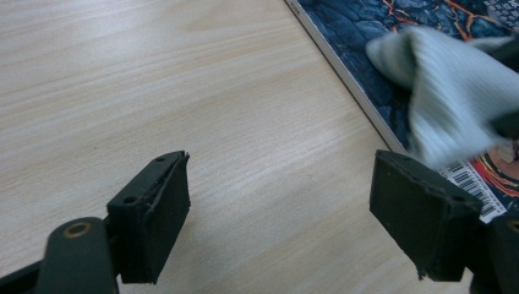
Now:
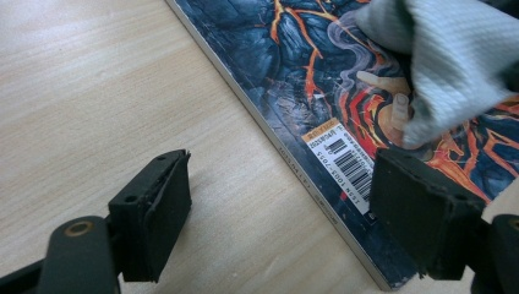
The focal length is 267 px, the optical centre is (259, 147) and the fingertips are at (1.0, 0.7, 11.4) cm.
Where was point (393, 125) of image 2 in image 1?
[500, 157]
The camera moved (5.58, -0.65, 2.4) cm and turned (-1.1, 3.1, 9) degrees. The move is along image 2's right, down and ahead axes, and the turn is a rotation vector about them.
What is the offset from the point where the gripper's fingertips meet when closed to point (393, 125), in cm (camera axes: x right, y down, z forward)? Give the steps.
Match in image 1: (500, 157)
Lens distortion: small
Corrected for the turn = (500, 157) rotated by (1.1, -3.1, -9) degrees = (473, 117)
Shift in x = 473 - 393 = 80 px
Pixels from centre = 473 - 259 = 214 px
Depth = (focal length · move right - pixels from centre · move ahead) / shift = (267 · 5.58 - 214 · 2.4) / 80 = (1489.86 - 513.6) / 80 = 976.26 / 80 = 12.2 cm
Right of the camera = (x - centre x) · depth / focal length = (393 - 259) · 12.2 / 267 = 6.1 cm
Down from the camera = (y - centre y) · depth / focal length = (125 - 147) · 12.2 / 267 = -1.0 cm
From the fingertips = (right, down, depth) - fingertips = (6.1, -1.0, 12.2) - (1.0, 0.7, 11.4) = (5.1, -1.7, 0.8) cm
Is that point where the fingertips would close? no
